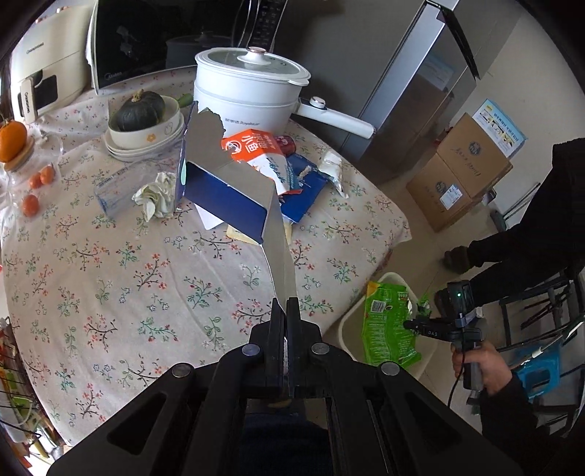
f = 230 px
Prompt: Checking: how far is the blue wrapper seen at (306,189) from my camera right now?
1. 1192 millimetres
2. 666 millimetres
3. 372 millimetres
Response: 3.

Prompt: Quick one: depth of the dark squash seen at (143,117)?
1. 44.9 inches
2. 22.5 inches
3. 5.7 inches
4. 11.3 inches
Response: 4.

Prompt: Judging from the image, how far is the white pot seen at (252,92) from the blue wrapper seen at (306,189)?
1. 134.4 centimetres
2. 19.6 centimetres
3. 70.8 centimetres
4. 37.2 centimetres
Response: 2.

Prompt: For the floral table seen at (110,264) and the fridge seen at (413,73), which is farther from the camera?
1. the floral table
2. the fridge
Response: 2.

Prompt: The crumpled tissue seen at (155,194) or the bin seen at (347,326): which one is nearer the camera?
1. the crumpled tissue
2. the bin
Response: 1.

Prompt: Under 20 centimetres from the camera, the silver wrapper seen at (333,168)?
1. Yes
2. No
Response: 2.

